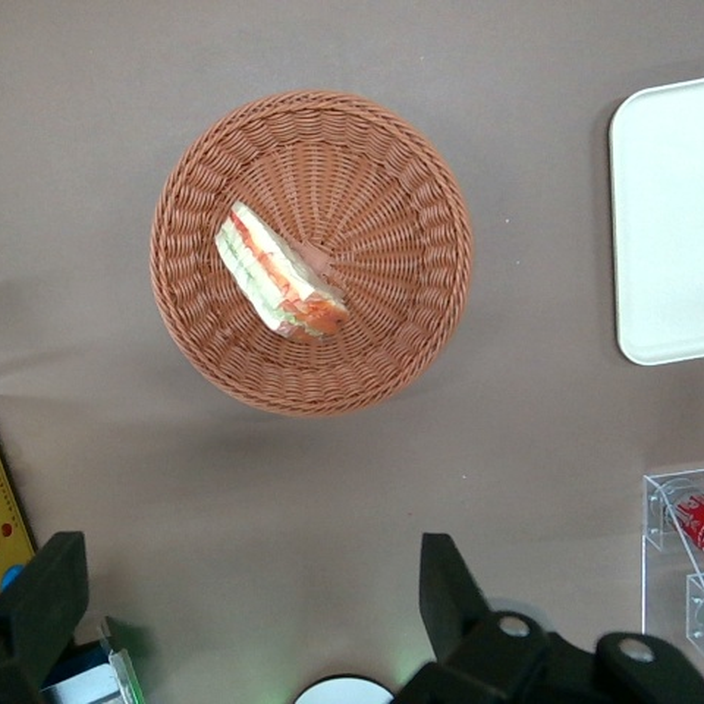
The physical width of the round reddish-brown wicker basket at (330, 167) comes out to 0.290 meters.
